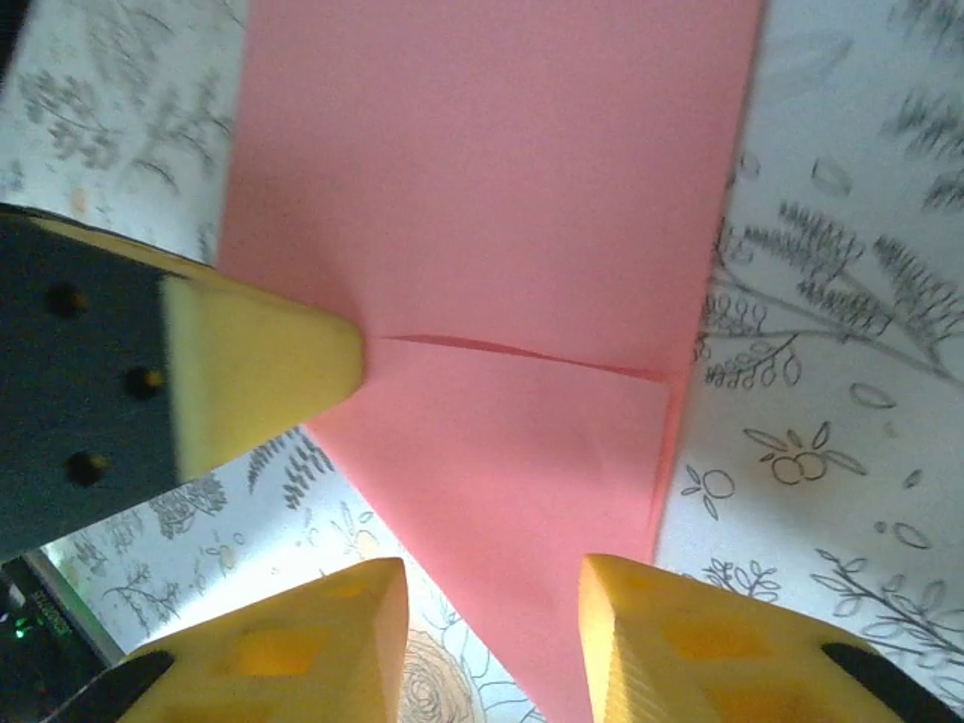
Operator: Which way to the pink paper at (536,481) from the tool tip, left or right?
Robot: right
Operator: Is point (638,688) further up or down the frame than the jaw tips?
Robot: down
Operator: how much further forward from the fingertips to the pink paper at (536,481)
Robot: about 0.040m
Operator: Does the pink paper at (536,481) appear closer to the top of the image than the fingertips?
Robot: yes
